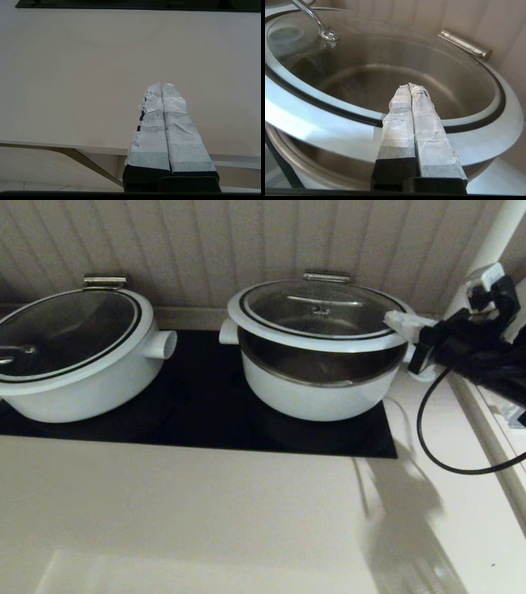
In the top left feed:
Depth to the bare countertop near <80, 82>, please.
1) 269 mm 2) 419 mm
1
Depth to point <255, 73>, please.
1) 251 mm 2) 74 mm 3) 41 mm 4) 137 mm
1
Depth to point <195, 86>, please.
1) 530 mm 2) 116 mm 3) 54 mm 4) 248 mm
4
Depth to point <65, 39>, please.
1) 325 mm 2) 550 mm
1
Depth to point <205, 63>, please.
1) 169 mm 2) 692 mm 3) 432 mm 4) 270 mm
4
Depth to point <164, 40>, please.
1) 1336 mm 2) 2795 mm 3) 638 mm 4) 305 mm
4
